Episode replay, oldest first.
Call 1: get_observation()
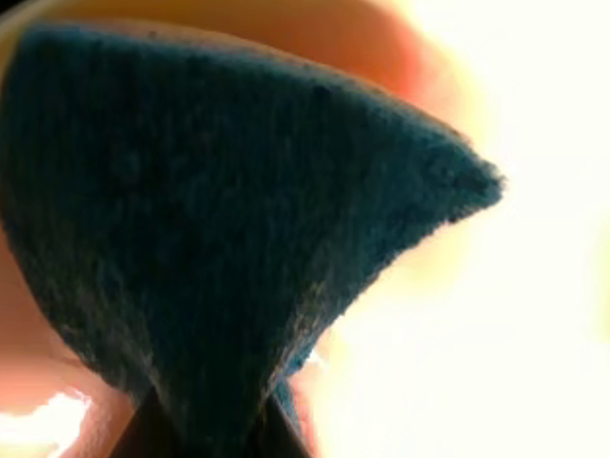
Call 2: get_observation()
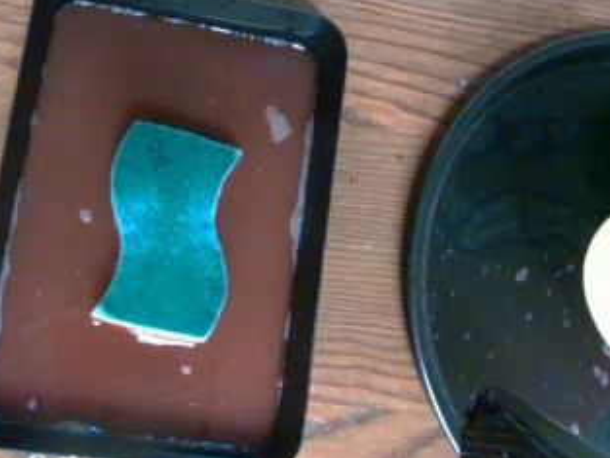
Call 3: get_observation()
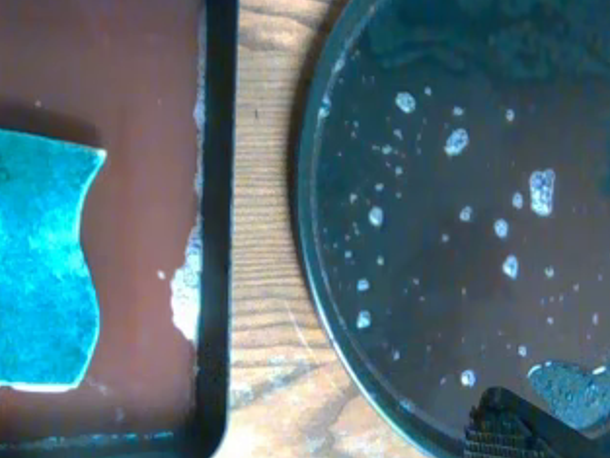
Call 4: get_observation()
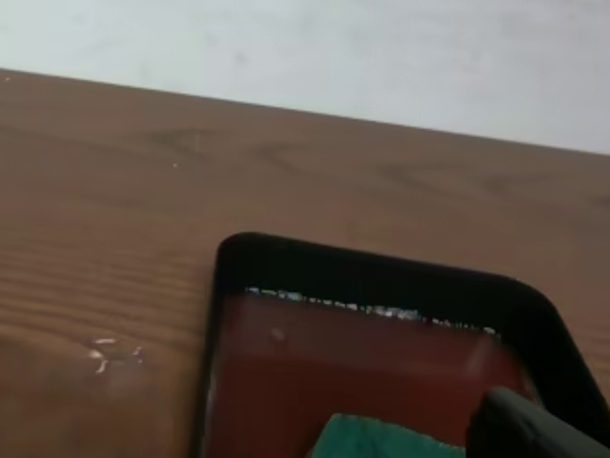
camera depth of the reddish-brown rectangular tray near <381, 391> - 0.34 meters
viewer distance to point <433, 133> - 0.65 meters
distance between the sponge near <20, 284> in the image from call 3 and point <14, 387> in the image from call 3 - 0.05 meters
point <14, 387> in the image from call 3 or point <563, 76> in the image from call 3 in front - point <14, 387> in the image from call 3
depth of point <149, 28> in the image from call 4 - 0.56 meters
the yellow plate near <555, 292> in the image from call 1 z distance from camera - 0.14 meters
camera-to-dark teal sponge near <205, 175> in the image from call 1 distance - 0.08 meters
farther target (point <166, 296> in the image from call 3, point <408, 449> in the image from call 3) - point <408, 449> in the image from call 3
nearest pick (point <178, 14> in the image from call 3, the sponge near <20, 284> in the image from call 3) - the sponge near <20, 284> in the image from call 3
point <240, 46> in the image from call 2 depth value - 0.40 meters
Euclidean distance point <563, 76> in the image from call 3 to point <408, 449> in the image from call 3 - 0.26 meters
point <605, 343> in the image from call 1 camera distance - 0.14 meters
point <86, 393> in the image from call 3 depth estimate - 0.31 meters
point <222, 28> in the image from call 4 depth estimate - 0.57 meters
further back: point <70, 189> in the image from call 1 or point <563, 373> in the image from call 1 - point <563, 373> in the image from call 1
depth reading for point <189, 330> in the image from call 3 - 0.33 meters
